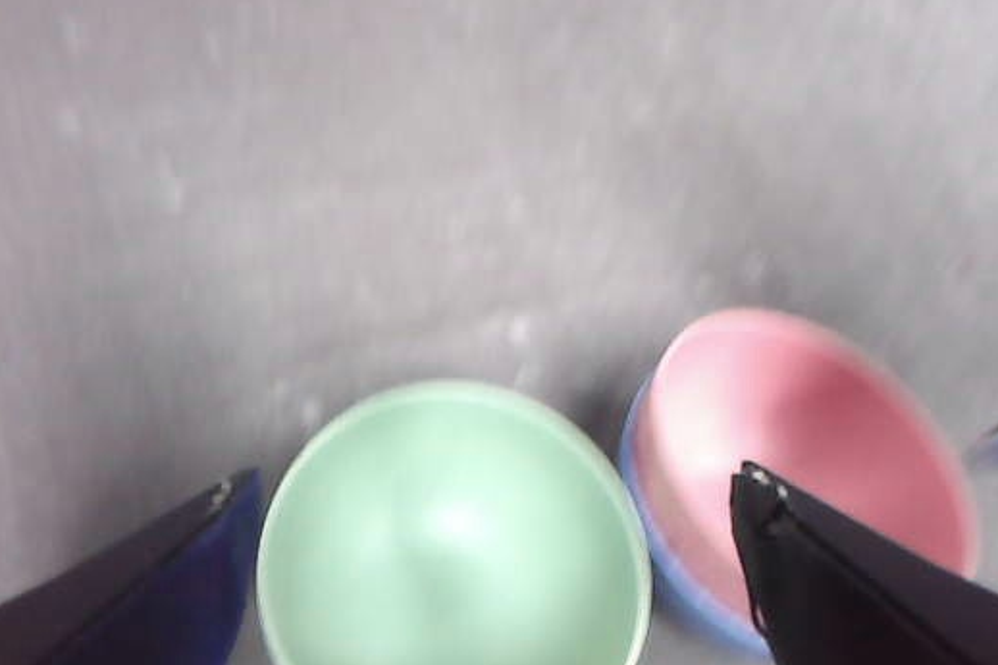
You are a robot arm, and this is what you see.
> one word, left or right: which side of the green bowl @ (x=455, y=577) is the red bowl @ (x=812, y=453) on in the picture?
right
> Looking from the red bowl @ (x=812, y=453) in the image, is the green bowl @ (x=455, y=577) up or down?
down
